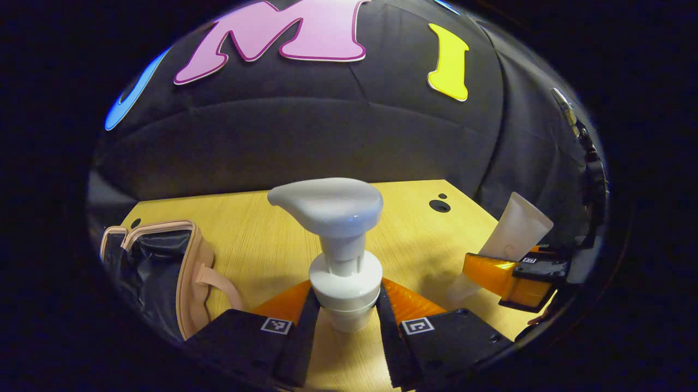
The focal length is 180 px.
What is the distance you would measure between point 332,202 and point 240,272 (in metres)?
0.24

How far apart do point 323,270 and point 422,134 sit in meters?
0.40

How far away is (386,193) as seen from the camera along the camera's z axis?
42.0cm

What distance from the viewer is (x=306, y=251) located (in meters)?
0.26

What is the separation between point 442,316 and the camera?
62 mm

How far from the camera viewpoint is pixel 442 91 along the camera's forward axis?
0.973 feet

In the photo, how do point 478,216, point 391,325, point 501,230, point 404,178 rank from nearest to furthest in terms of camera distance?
1. point 391,325
2. point 501,230
3. point 478,216
4. point 404,178

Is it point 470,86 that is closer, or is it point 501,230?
point 501,230

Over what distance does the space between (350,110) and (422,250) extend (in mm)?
309

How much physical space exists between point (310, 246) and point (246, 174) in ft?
0.79

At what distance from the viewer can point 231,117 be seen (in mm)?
236

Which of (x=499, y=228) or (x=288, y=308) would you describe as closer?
(x=288, y=308)

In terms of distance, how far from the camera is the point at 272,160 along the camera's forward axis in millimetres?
331

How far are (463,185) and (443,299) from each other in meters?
0.52

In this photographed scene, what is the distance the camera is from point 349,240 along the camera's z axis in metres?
0.07

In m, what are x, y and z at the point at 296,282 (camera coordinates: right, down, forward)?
(-0.075, 0.127, 0.205)

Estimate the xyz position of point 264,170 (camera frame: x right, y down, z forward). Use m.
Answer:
(-0.192, -0.073, 0.345)

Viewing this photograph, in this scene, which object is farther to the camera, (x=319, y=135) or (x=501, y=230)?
(x=319, y=135)

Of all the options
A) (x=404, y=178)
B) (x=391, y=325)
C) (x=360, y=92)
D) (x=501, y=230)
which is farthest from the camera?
(x=404, y=178)

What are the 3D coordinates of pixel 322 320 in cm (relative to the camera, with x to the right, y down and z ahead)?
(-3.4, 15.6, 15.3)

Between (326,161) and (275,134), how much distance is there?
0.13 meters

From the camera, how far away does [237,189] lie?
369 mm

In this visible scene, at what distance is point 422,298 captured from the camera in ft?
0.32
